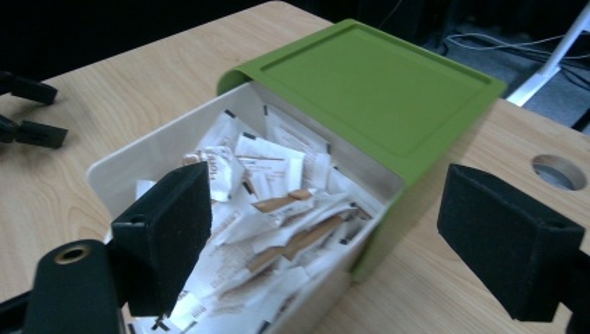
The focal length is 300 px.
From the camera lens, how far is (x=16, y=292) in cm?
23.2

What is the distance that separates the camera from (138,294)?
0.066m

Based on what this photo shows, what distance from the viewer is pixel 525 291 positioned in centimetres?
6.5

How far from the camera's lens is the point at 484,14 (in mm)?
1767

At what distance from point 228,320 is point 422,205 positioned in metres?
0.152

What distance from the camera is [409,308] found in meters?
0.226

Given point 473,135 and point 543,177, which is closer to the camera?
point 473,135

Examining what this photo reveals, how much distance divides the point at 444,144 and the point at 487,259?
0.316 ft

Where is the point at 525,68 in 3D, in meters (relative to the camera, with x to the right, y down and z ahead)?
(1.160, -0.492, 1.508)

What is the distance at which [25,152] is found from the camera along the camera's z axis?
1.079ft

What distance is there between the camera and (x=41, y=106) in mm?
383

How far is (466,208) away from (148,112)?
0.380 meters

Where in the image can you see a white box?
(118, 163)

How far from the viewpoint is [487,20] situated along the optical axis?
1771 millimetres

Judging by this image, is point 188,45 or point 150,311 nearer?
point 150,311

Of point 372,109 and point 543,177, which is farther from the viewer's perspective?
point 543,177

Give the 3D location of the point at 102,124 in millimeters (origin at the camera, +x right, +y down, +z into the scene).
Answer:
(-231, -51, 361)

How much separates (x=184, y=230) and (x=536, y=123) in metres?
0.439
